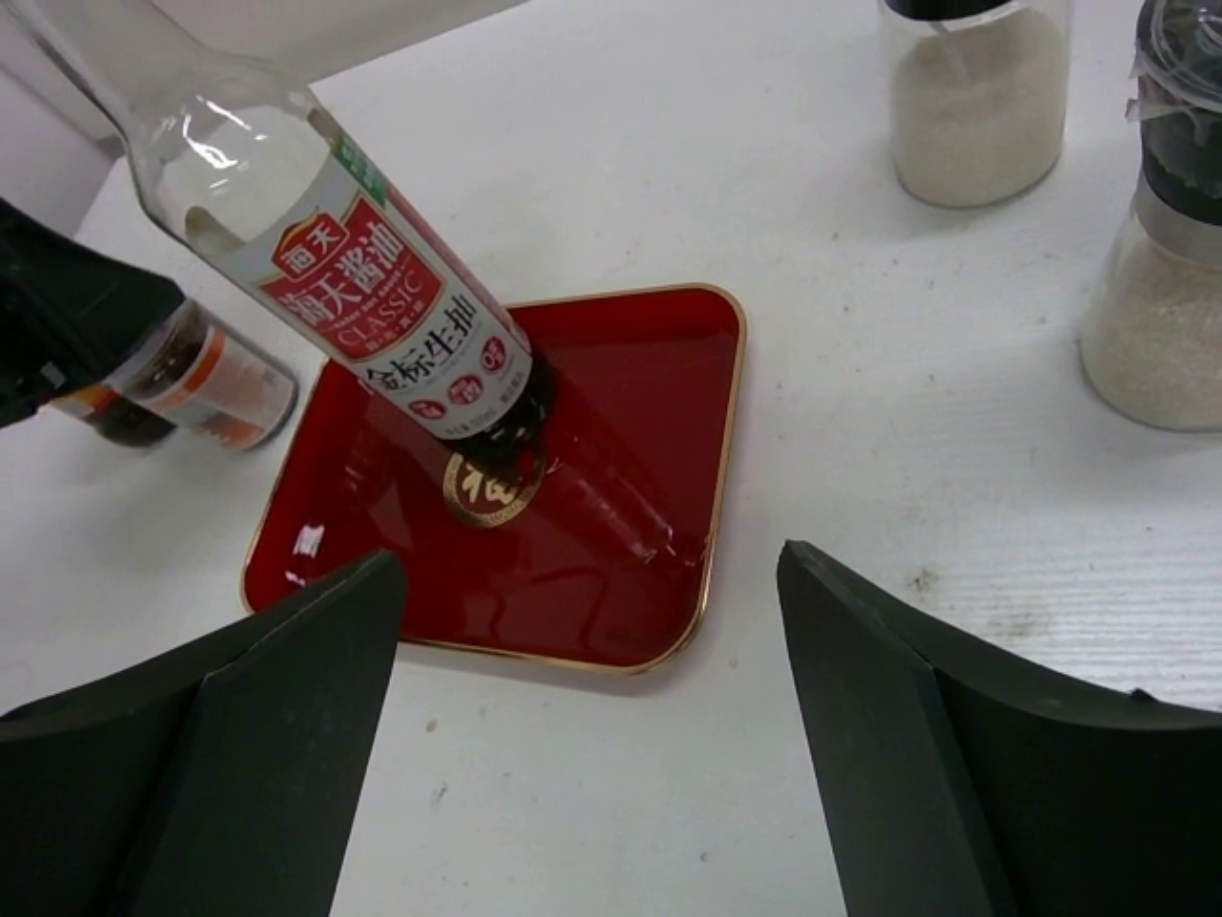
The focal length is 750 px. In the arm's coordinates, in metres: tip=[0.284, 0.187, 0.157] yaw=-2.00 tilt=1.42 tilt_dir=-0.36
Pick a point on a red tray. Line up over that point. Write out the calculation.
Red tray: at (579, 564)
Spot straight below the gripper: (771, 706)
Gap right in the image ≈ -0.072 m
Gap up in the image ≈ 0.063 m
Image right, in the arm's axes = (cos(yaw), sin(yaw)) = (cos(-2.00), sin(-2.00)) = (-0.416, -0.909)
Image up, in the arm's axes = (-sin(yaw), cos(yaw)) = (0.909, -0.416)
Move = gap right · image right + gap up · image up = -0.072 · (-0.416, -0.909) + 0.063 · (0.909, -0.416) = (0.087, 0.039) m
Target = tip + move = (0.284, 0.187) + (0.087, 0.039) = (0.371, 0.226) m
Length of the move = √(0.087² + 0.039²) = 0.095 m
Lined up before the move (within 0.02 m)? 0.095 ≥ 0.02, so no
